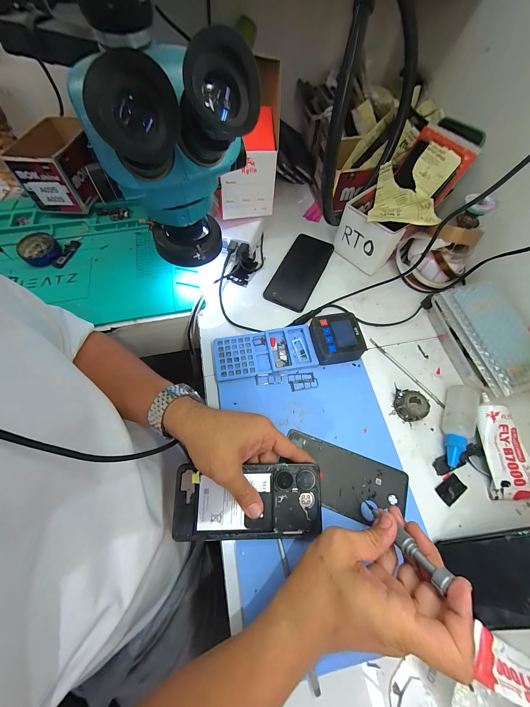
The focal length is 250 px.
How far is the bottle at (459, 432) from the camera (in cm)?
34.1
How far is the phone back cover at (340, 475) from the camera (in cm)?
31.8
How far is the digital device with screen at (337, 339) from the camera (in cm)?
38.5
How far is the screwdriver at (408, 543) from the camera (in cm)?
25.2
